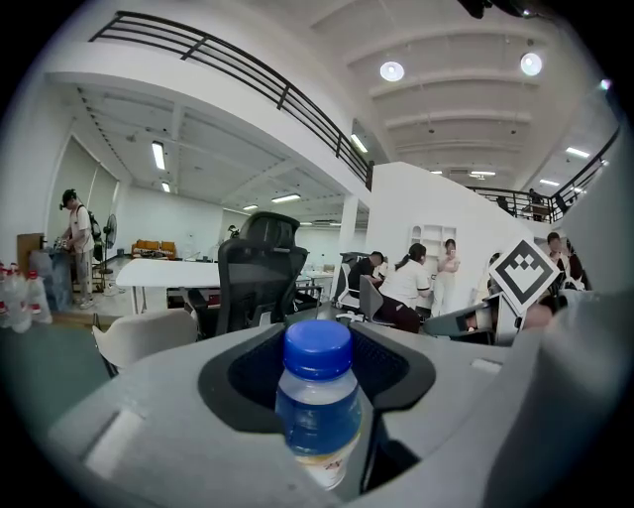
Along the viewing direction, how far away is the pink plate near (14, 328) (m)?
There isn't a pink plate in this view.

